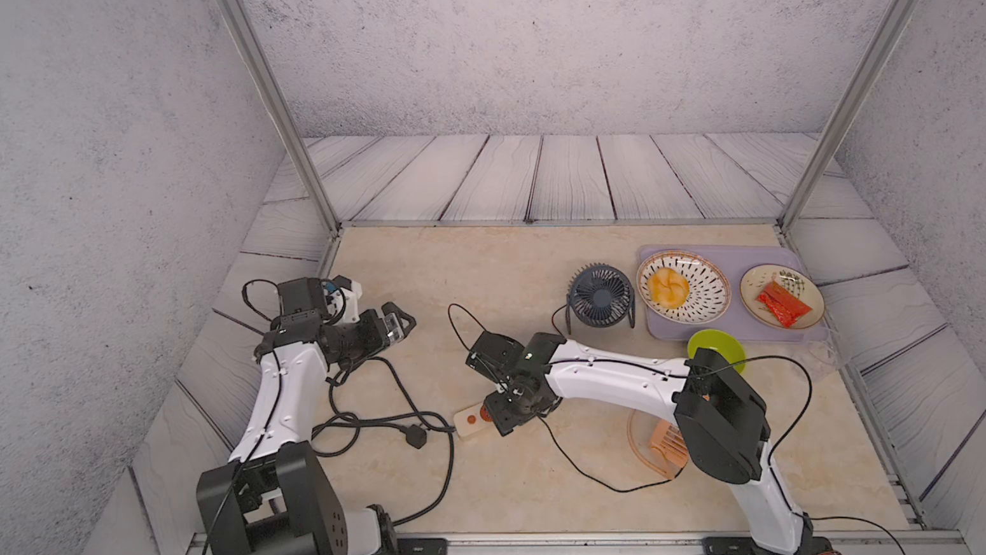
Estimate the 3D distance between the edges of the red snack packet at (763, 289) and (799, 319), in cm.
9.4
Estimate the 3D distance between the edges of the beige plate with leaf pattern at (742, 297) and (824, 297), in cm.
17.3
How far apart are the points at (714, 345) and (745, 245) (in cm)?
35.0
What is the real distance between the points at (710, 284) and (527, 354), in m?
0.604
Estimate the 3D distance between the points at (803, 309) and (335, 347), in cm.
92.9
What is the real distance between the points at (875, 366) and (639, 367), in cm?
69.7
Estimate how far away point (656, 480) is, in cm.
82.9
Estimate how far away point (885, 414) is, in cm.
93.3
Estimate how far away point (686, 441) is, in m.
0.510
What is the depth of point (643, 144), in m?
1.093
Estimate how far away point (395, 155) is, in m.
1.118
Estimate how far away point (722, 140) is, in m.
1.087
